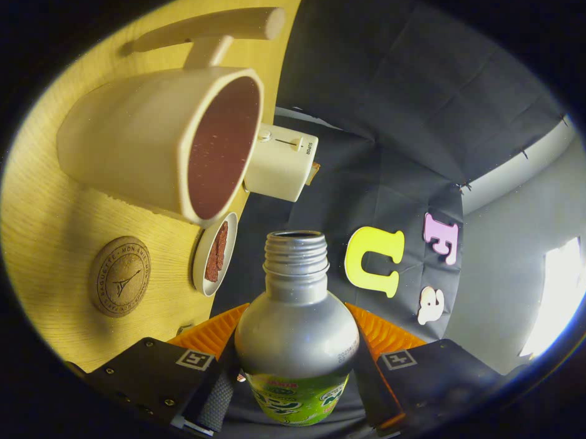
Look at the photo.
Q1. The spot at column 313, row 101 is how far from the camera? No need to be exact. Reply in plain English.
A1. 82 cm or so.

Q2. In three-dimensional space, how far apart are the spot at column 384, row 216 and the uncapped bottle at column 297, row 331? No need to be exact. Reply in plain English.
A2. Best guess: 89 cm.

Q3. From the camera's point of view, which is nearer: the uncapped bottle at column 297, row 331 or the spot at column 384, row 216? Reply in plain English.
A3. The uncapped bottle at column 297, row 331 is nearer the lens.

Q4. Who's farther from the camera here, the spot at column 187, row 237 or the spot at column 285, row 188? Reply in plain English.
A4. The spot at column 285, row 188 is more distant.

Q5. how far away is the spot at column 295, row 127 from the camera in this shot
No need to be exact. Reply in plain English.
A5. 90 cm or so.

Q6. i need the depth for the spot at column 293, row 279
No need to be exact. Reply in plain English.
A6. About 9 cm from the camera.

